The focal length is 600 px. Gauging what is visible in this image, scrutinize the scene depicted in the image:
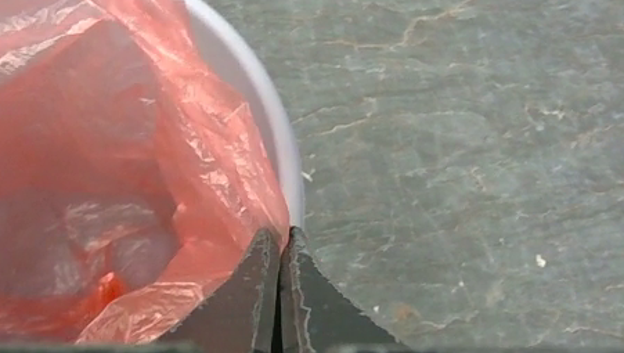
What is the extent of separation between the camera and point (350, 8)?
0.605 m

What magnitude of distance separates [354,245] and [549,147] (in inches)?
8.05

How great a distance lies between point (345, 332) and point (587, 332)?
454 millimetres

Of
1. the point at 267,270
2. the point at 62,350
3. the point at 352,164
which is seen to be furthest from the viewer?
the point at 352,164

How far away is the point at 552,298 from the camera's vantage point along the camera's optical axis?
48.4 centimetres

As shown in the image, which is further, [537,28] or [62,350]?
[537,28]

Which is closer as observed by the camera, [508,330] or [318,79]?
[508,330]

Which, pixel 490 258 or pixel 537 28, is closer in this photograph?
pixel 490 258

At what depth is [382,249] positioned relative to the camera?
1.615 ft

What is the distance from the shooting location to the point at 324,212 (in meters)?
0.504

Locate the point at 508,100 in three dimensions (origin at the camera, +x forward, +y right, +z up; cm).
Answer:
(56.7, 18.3, 7.1)

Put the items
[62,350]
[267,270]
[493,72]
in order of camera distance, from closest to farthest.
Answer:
[62,350]
[267,270]
[493,72]

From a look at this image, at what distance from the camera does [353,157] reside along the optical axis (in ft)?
1.736

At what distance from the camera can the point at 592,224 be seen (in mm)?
516

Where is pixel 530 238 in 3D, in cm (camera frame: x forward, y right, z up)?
(50.6, 18.1, -5.2)

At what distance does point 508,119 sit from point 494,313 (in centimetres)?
18.3

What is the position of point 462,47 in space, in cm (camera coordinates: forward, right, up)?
(59.1, 14.7, 12.6)

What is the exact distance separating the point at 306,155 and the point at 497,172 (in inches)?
6.63

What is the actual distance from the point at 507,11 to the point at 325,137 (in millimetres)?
243

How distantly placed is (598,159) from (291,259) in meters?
0.502

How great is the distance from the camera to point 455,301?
0.478m

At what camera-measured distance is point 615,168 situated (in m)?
0.541

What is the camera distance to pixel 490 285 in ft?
1.591
